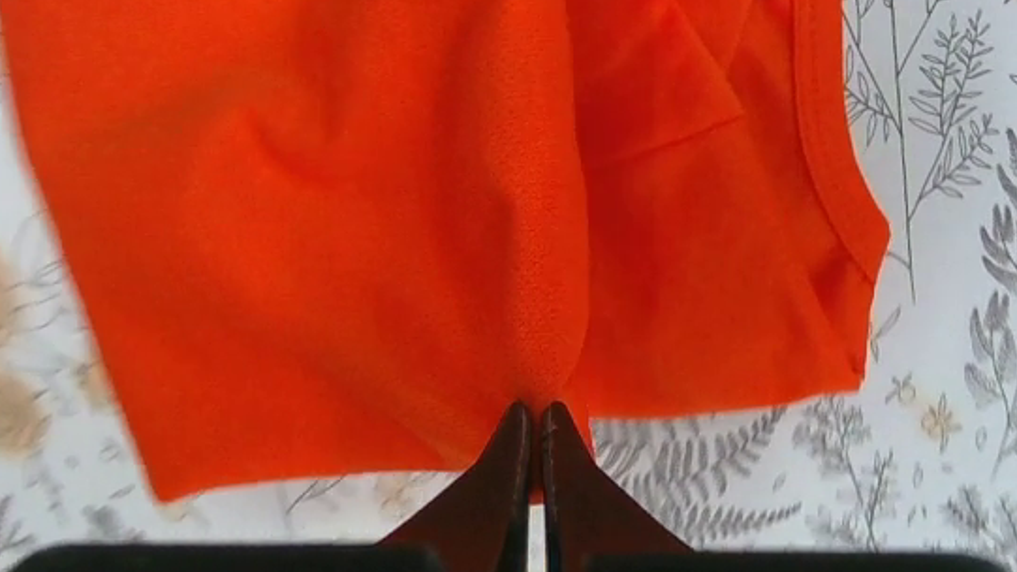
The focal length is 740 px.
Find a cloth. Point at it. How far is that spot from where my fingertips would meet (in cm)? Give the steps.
Where the fingertips would meet: pixel (537, 417), depth: about 14.9 cm
Cloth: pixel (406, 145), depth: about 19.6 cm
Forward = object depth - fingertip depth = 19.6 - 14.9 = 4.7 cm
Right of the fingertips: about -3.5 cm
Down from the fingertips: about -6.6 cm
Straight-line distance = sqrt(forward^2 + right^2 + down^2) = sqrt(4.7^2 + (-3.5)^2 + (-6.6)^2) = 8.8 cm
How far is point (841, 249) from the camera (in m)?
0.220
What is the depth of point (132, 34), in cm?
20.0
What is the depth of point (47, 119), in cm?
20.6
